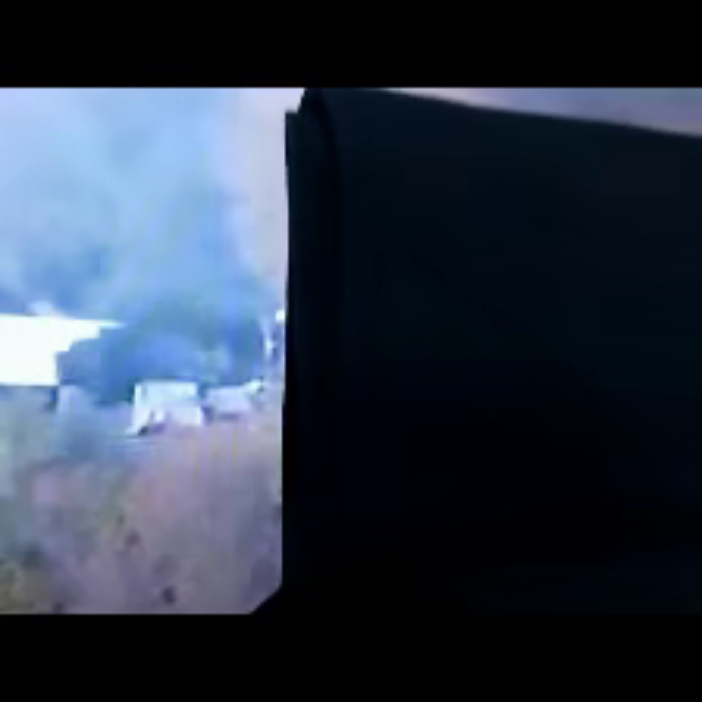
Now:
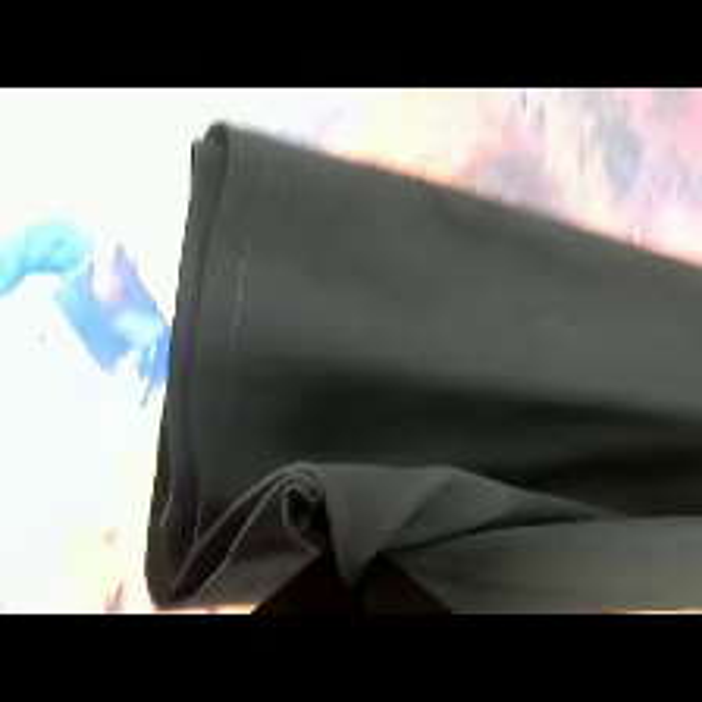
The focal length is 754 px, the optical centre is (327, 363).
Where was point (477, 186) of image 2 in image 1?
[684, 121]
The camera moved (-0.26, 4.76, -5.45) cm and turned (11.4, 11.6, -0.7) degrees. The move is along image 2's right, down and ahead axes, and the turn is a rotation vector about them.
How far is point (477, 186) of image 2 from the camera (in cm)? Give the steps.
In image 1: (684, 121)
Lens distortion: small
With the camera's turn undone = (684, 121) rotated by (-11.4, -11.6, 0.7) degrees = (503, 293)
Disparity in y = 293 - 186 = 107 px
Pixels from centre = 293 - 363 = -70 px
Depth = (focal length × move down - pixels from centre × move ahead) / disparity = (754 × 4.76 - (-70) × (-5.45)) / 107 = (3589.04 - 381.5) / 107 = 3207.54 / 107 = 30.0 cm
